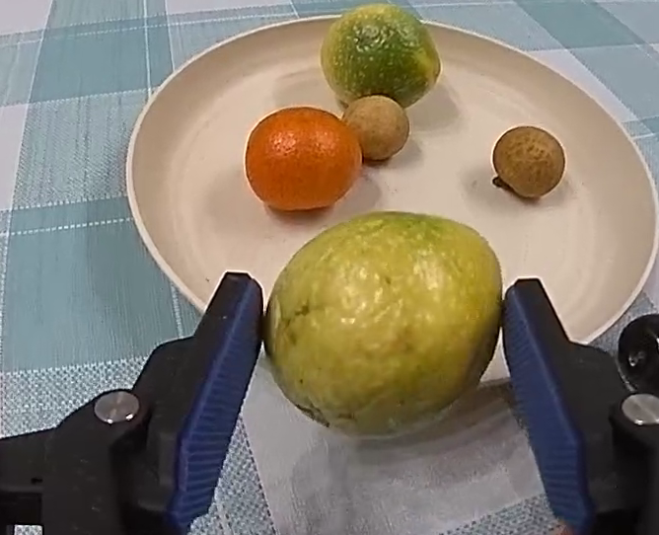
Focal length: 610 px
Please compute the straight-line distance between the cream plate at (203, 145) and pixel (486, 60). (Unit: cm)
Answer:
15.2
How much more distant from the viewpoint is pixel (384, 105) than pixel (357, 337), in cm?
Answer:
14.4
Distance of pixel (517, 18) relative to pixel (571, 310), in cm?
Answer:
25.2
camera to the cream plate at (203, 145) distance pls
(Unit: cm)
Answer:
25.5
Going by depth from the camera, is pixel (571, 310) the nearer one relative to pixel (143, 16)? (Y/N)
Answer:
Y.
distance camera pixel (517, 18)
(Unit: cm)
Answer:
37.6
At what distance from the camera does pixel (486, 60) appear, in cm?
Answer:
29.4
Are the camera and pixel (470, 355) separated by more than 19 centimetres? (Y/N)
Answer:
N.
